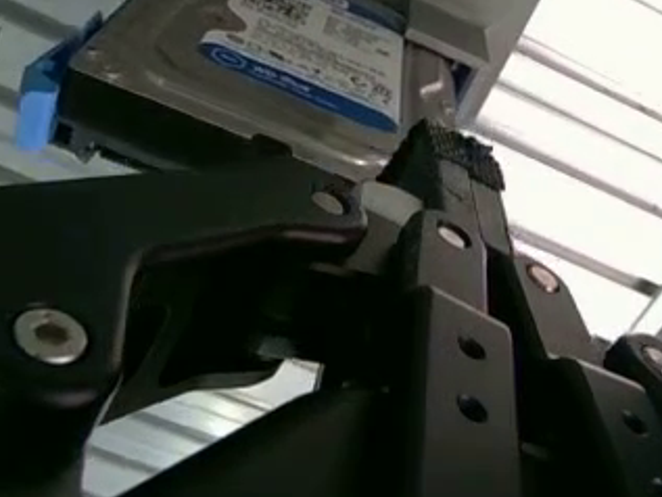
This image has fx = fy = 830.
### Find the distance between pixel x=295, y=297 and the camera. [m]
Roughly 0.108 metres.

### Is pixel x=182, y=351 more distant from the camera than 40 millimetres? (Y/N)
Y

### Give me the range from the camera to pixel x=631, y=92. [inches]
Close to 13.5 inches.

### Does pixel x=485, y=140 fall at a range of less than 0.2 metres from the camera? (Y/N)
N

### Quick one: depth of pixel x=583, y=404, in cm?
I'd estimate 9.3 centimetres.

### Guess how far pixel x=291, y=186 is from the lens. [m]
Approximately 0.113 metres.

